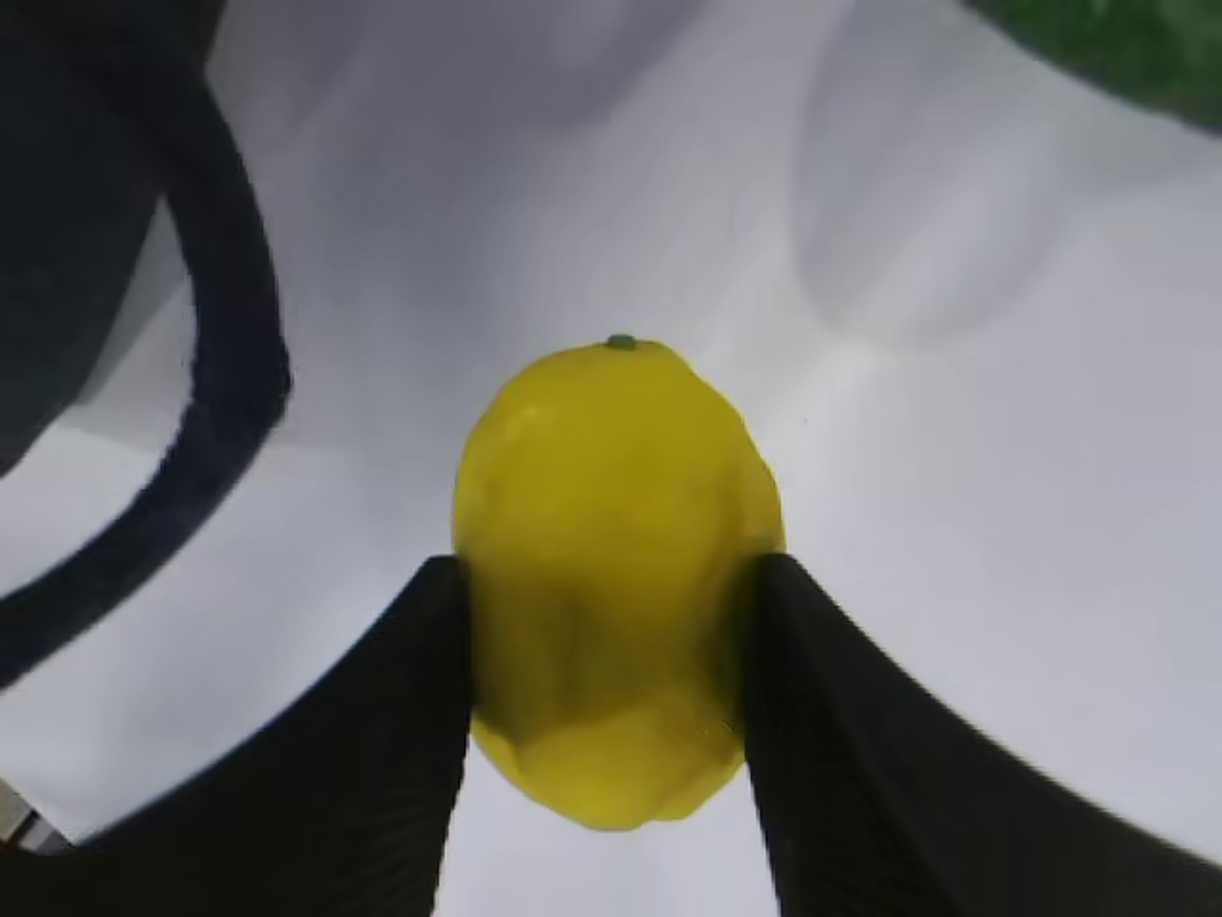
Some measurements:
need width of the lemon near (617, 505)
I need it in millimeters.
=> about 33 mm
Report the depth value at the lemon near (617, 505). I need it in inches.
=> about 4.3 in
